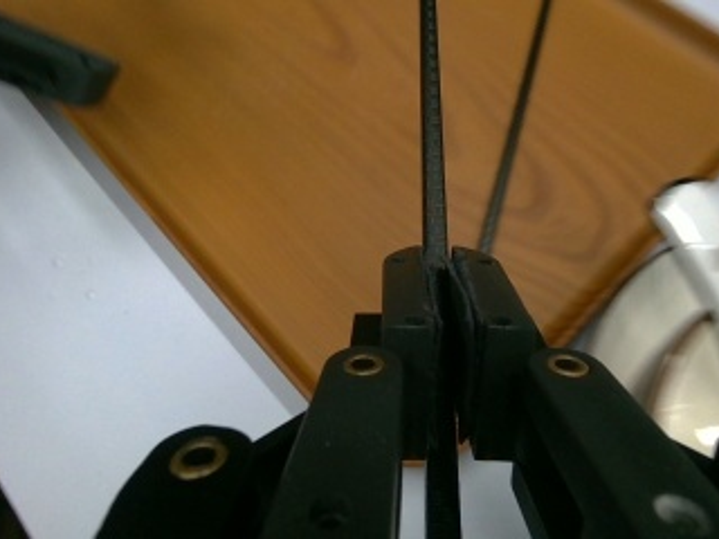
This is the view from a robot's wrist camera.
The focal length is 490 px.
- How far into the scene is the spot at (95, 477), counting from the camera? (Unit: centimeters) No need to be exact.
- It's roughly 18 centimeters from the lens.
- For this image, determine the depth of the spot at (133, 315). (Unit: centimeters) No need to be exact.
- Looks like 20 centimeters.
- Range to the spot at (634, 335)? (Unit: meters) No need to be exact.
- 0.17 meters from the camera.
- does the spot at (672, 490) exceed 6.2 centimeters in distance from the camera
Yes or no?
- No
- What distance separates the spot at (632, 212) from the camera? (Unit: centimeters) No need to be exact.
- That's 20 centimeters.
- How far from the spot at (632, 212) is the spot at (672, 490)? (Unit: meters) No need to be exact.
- About 0.19 meters, straight-line.
